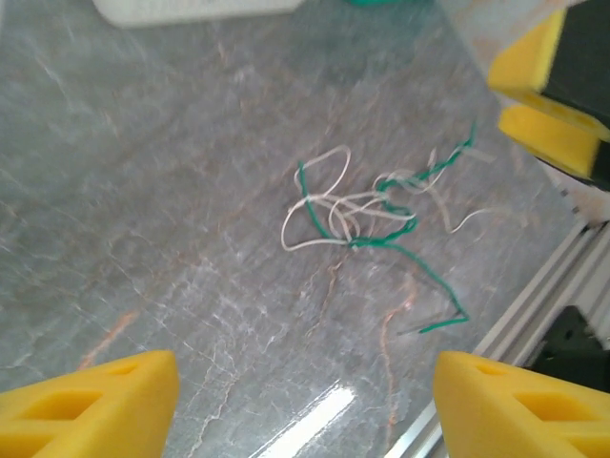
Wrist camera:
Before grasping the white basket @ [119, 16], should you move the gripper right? No.
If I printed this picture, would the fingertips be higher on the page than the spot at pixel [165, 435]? Yes.
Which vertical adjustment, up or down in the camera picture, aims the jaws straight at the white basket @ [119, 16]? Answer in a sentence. Shift up, then it points at the white basket @ [119, 16].
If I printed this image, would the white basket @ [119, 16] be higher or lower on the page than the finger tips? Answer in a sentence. In the image, the white basket @ [119, 16] appears higher than the finger tips.
